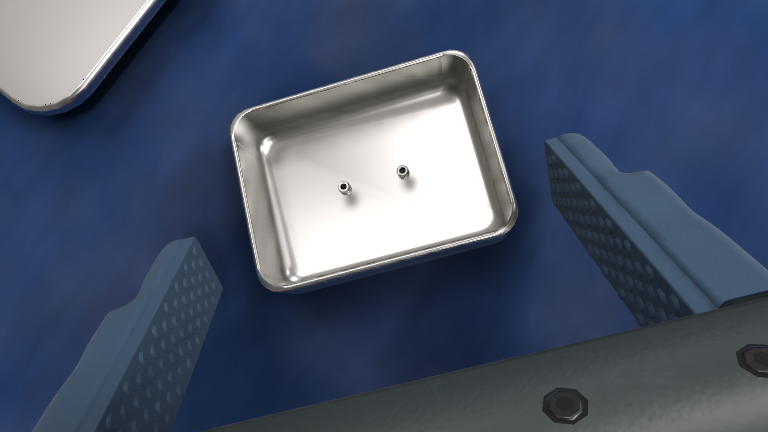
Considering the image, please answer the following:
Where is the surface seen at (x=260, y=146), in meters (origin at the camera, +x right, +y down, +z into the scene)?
(-0.043, -0.024, 0.186)

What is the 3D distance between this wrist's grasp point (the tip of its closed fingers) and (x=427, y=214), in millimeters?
28

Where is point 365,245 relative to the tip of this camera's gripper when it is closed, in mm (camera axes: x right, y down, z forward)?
(-3, 9, 23)

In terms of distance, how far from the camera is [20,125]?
0.203m

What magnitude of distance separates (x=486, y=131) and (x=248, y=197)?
0.249 feet

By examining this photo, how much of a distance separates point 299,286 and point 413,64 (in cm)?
7.6

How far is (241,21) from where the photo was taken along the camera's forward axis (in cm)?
20.0

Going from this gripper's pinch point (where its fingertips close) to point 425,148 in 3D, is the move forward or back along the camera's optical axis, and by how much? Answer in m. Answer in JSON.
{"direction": "forward", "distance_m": 0.026}

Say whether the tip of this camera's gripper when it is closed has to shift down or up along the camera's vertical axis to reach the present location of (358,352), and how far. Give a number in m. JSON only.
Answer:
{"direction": "down", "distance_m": 0.044}

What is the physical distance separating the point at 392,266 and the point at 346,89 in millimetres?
58

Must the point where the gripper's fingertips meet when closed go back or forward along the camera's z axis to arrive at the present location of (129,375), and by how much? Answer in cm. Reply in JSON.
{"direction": "back", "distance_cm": 4.6}

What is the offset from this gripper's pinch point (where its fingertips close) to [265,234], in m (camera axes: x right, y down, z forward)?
(-0.035, 0.005, 0.018)

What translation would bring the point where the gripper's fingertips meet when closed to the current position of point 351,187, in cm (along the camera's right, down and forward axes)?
(-0.8, -1.0, 2.4)

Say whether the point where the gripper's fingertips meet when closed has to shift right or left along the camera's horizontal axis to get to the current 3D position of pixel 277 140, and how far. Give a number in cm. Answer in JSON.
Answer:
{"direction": "left", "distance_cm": 3.5}

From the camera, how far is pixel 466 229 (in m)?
0.172

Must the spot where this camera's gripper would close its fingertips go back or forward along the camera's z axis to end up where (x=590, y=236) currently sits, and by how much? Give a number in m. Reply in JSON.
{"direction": "back", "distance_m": 0.031}

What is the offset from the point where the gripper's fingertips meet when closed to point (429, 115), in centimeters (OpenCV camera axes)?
(1.8, -3.5, 2.8)

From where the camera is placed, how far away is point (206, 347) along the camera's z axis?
0.179m

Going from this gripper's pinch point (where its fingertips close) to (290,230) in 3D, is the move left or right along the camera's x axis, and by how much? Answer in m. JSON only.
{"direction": "left", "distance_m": 0.029}

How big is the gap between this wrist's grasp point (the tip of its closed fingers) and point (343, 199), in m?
0.030
